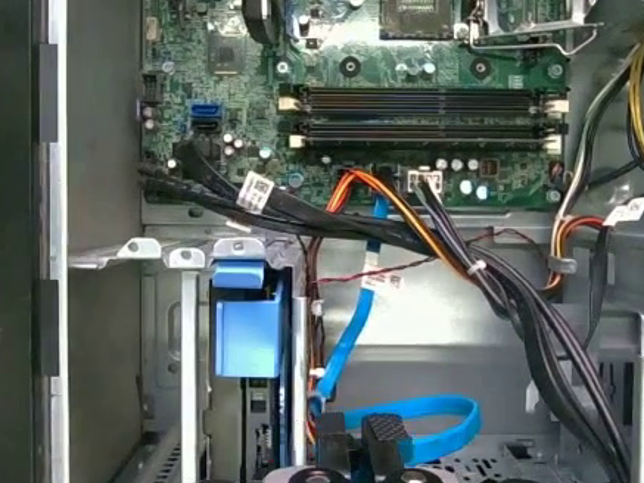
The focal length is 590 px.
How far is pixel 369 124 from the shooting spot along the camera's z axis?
1.076ft

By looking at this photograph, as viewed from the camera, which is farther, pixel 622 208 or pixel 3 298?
pixel 622 208

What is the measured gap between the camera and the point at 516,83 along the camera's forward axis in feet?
1.094

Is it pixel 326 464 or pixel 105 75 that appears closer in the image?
pixel 326 464

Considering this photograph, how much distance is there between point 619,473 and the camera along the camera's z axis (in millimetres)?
230

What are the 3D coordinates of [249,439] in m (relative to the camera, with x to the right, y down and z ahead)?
(-0.026, 0.070, 0.209)

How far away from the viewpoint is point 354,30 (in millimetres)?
332

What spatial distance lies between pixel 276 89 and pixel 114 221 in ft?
0.388

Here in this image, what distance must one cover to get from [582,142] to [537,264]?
0.075 metres

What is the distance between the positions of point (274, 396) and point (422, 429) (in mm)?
183

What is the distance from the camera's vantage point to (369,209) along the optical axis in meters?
0.323

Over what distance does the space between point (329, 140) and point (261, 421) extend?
0.540 feet

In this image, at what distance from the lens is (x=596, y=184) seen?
34.3 centimetres

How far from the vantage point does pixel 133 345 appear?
0.340 metres

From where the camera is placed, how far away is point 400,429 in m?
0.153

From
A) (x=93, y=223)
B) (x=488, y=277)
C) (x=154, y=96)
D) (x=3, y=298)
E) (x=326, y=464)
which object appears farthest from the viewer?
(x=154, y=96)

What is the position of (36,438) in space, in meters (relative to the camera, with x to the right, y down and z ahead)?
(-0.092, 0.063, 0.189)

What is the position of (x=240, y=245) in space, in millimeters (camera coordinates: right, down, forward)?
(-28, 1, 199)

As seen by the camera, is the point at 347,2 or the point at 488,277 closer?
the point at 488,277

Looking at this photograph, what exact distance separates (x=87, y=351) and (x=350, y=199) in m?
0.151

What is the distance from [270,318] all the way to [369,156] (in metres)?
0.156

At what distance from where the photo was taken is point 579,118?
341 mm

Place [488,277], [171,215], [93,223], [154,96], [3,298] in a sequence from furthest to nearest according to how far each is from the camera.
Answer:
[171,215] > [154,96] > [488,277] > [93,223] > [3,298]
